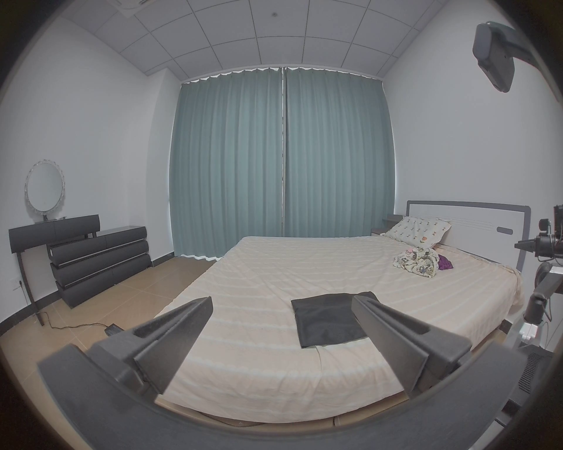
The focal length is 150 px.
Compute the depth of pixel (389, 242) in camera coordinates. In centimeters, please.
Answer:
Roughly 131.3 cm.
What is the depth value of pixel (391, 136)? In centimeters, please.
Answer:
174.9 cm or so.
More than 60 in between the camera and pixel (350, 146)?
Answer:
yes
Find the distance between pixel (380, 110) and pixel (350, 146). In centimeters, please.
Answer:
Close to 86.6 cm.
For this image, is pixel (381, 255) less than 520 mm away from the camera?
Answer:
no
